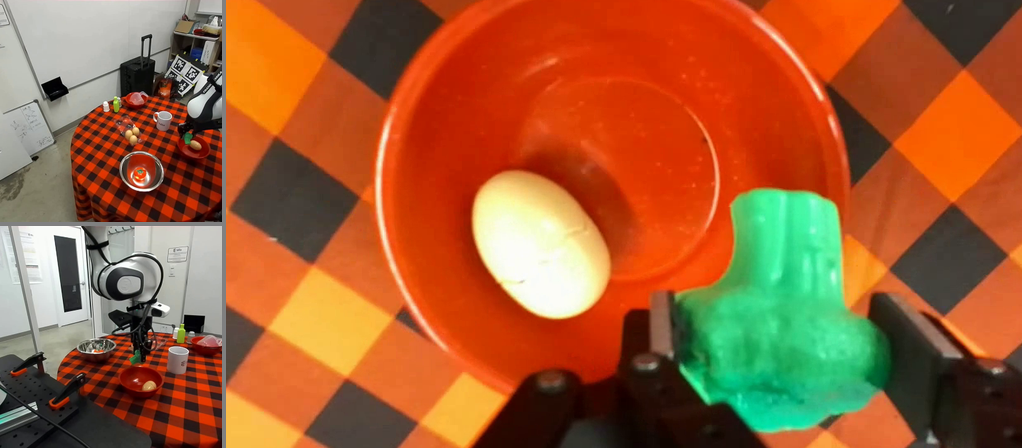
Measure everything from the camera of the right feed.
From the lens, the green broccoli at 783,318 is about 14 centimeters away.
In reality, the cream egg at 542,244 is 4 centimeters wide.
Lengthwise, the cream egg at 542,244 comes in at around 6 centimeters.
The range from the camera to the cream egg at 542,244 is 23 centimeters.
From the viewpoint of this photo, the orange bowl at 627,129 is 25 centimeters away.
